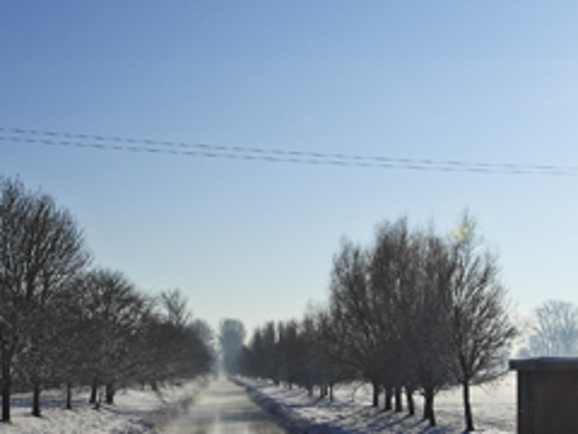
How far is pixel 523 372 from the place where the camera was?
24272 mm

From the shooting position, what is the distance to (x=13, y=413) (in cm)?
4030

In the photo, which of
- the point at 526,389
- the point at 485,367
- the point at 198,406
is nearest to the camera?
the point at 526,389

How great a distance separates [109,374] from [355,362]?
363 inches

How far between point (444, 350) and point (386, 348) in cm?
405

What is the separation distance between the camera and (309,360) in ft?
241

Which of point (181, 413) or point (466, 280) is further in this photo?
point (181, 413)

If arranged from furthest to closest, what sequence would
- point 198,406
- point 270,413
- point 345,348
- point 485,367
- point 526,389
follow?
1. point 198,406
2. point 270,413
3. point 345,348
4. point 485,367
5. point 526,389

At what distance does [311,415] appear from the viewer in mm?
50718

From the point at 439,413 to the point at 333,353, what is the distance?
5464mm

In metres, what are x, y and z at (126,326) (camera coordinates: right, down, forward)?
(-7.03, 4.73, 50.70)

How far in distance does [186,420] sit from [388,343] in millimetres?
14505

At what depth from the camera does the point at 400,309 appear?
127ft

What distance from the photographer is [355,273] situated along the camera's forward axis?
148ft

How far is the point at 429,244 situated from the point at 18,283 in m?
14.4

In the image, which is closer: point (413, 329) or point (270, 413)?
point (413, 329)

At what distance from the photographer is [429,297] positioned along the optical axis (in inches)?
1477

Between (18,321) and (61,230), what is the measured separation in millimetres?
3776

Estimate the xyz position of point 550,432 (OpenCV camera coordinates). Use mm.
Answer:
(5045, 4170, 23161)

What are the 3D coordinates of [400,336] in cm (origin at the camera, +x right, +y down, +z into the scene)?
(358, 382, 3812)

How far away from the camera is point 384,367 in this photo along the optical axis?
40.5m

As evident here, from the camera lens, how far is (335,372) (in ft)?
178

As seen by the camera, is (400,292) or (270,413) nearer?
(400,292)
